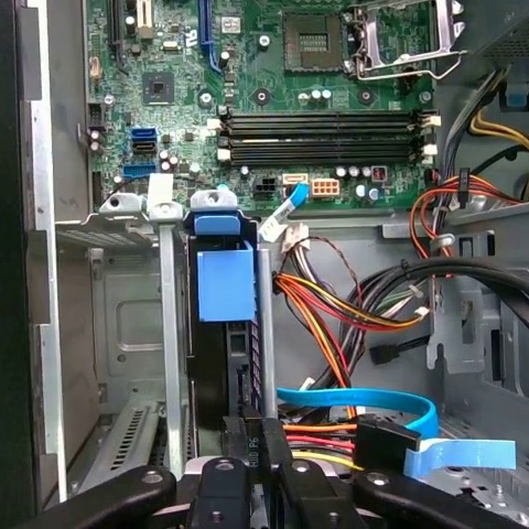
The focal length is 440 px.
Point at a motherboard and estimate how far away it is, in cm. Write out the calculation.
Pixel: (238, 94)
Opposite edges: (88, 105), (432, 105)
Apparent span = 432 - 88 = 344 px
True span ≈ 24.0 cm
Depth = focal length * true span / apparent span = 440 * 24.0 / 344 = 30.7 cm
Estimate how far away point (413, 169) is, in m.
0.31
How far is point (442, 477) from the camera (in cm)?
21.9
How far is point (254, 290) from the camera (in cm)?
16.3
